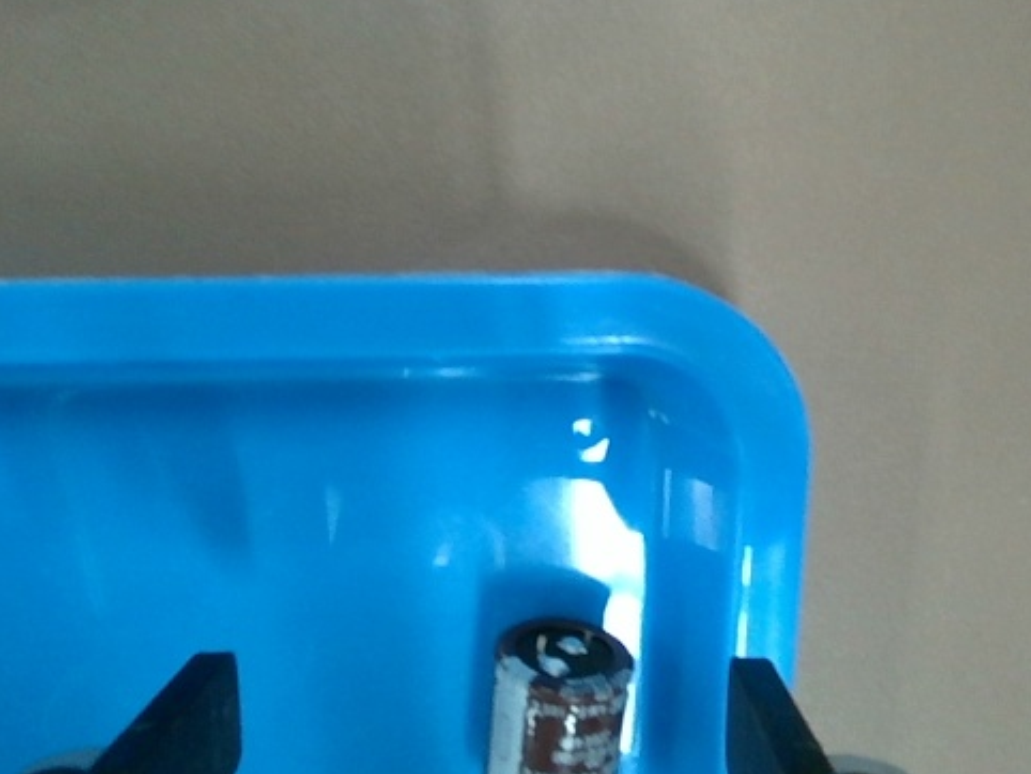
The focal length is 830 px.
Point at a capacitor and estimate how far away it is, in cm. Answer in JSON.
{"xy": [563, 745], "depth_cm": 16.7}
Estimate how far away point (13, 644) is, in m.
0.184
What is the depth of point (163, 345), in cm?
14.0
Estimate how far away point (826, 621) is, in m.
0.199
